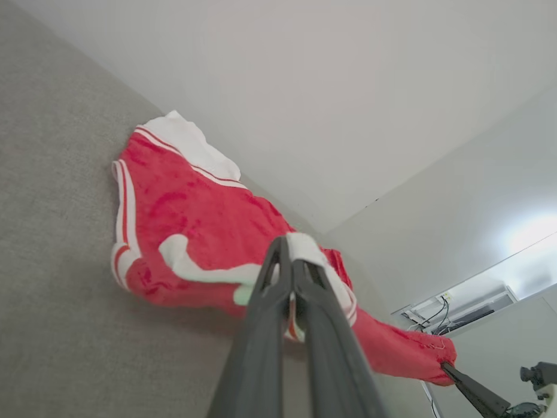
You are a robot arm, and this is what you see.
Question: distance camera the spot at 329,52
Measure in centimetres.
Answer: 55 cm

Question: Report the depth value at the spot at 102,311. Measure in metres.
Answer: 0.19 m

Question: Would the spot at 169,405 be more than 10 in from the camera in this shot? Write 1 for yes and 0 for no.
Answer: 0

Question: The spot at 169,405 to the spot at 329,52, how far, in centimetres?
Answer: 58 cm

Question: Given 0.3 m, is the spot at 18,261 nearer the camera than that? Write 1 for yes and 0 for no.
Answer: 1

